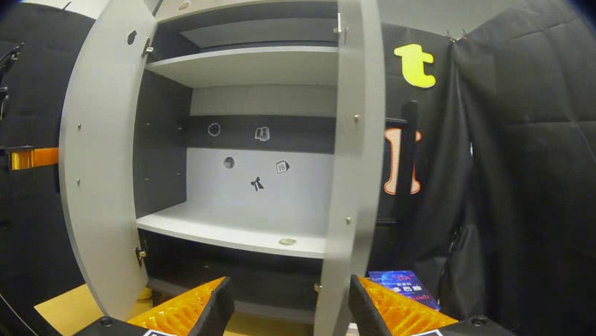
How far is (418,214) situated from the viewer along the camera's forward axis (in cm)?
87.7

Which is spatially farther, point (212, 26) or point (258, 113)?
point (258, 113)

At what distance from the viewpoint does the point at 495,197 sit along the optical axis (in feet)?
2.13

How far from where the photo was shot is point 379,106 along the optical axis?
0.513 feet

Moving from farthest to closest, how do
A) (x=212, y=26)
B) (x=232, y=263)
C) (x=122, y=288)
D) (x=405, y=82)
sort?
(x=405, y=82) → (x=232, y=263) → (x=212, y=26) → (x=122, y=288)

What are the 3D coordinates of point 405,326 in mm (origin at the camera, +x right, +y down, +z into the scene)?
(50, 81, 76)

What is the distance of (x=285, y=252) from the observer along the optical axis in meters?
0.44

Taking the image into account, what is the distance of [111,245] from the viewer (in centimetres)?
37.2

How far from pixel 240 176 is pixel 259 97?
0.28m

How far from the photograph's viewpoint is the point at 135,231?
1.523 feet

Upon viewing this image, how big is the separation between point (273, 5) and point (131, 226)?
676mm

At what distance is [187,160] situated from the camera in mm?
726

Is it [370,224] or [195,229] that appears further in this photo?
[195,229]

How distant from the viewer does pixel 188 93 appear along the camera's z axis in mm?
676

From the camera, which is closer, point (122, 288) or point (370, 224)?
point (370, 224)

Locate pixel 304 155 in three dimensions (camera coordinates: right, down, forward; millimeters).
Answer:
(20, -41, 694)

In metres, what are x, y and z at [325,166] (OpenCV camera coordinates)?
(0.080, -0.007, 0.689)

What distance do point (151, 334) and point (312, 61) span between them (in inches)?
21.04

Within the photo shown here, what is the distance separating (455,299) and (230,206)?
1.01m

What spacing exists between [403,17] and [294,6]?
844 mm

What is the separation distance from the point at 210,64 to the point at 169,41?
0.21 metres

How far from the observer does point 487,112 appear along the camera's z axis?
0.68 meters

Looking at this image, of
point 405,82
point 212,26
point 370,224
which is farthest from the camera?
point 405,82
